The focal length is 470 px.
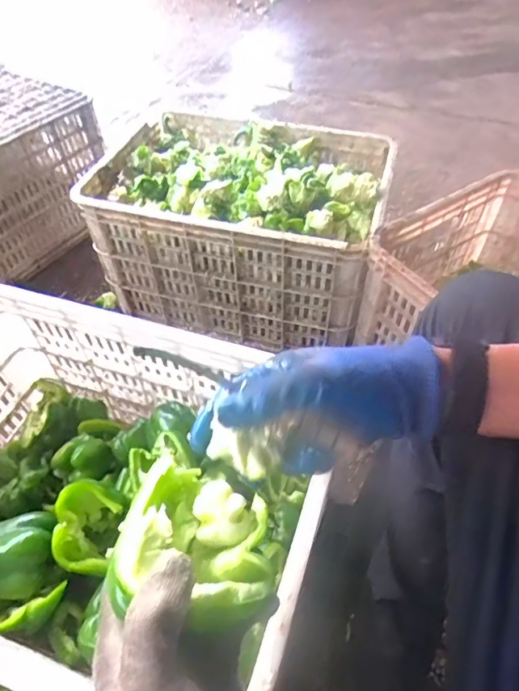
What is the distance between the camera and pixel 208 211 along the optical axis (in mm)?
765

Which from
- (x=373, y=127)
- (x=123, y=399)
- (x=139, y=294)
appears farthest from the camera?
(x=373, y=127)

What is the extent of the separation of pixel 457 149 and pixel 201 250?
741mm

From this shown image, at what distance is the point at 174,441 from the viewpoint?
566mm

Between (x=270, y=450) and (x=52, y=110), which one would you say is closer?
(x=270, y=450)

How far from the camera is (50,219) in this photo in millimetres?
1068

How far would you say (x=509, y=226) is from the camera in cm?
78.9

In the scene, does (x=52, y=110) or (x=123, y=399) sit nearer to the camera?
(x=123, y=399)

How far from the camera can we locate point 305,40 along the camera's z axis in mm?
1438

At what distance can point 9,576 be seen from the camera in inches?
20.13

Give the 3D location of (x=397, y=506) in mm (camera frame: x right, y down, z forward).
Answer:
(135, 158, 460)

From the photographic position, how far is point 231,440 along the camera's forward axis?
0.31 meters

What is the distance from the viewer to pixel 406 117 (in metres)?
1.24

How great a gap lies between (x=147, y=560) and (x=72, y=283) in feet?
3.39

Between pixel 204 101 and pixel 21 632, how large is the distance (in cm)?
146.4

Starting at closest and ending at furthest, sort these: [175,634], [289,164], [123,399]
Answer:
[175,634], [123,399], [289,164]

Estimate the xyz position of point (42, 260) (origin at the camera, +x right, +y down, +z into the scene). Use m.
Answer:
(-0.505, -0.198, 1.089)

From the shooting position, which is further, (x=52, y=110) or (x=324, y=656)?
(x=52, y=110)

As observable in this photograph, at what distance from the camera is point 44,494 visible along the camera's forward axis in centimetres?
62.7

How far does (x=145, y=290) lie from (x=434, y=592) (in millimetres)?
671

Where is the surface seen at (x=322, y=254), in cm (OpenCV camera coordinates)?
(9.2, -13.3, 68.2)

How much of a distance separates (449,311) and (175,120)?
30.09 inches

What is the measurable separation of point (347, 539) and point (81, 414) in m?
0.42
